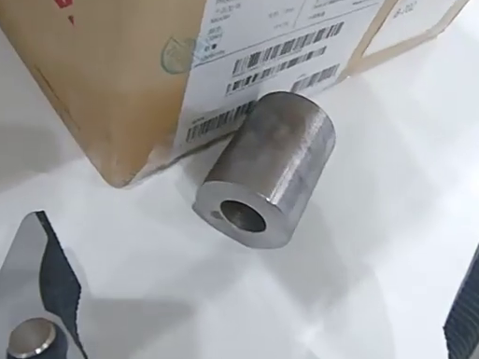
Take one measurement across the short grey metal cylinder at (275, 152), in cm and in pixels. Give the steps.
Real size ≈ 6.1 cm
Edges: (232, 238), (303, 97)
Size in the image = √((303 - 232)² + (238 - 97)²) = 158 px
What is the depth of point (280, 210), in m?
0.158
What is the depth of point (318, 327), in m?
0.176
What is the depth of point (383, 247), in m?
0.202
